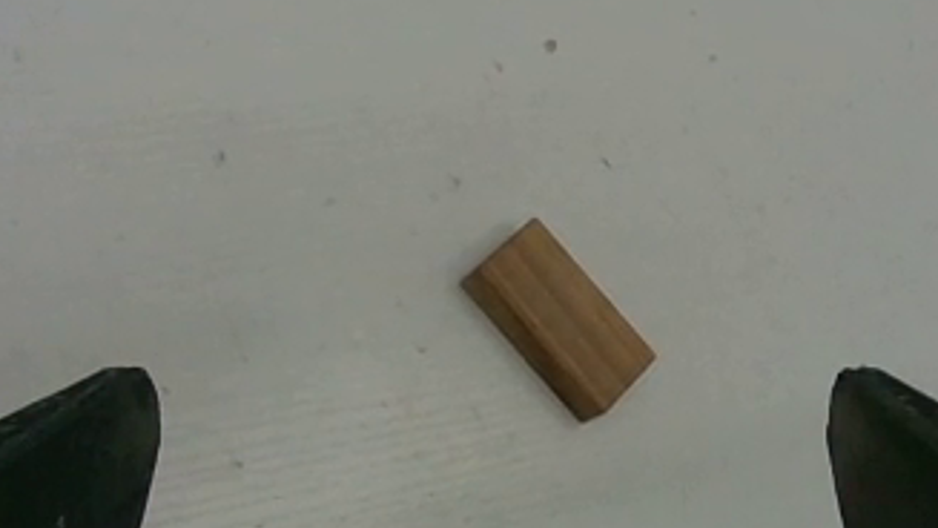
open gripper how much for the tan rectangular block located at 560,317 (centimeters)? 3.2 centimeters
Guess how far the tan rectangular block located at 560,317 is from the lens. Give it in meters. 0.351 meters
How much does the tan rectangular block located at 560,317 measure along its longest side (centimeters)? 6.1 centimeters
